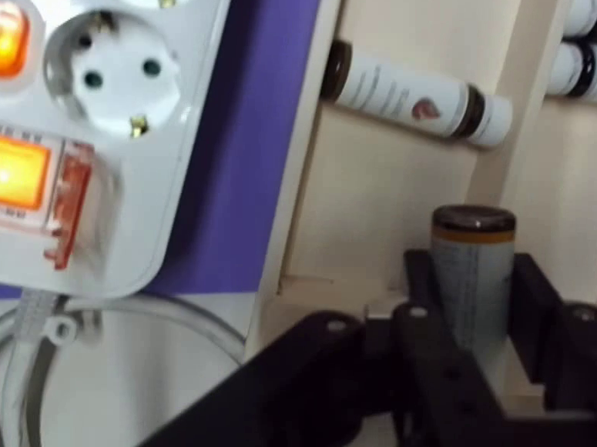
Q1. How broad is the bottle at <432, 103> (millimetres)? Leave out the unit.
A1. 21

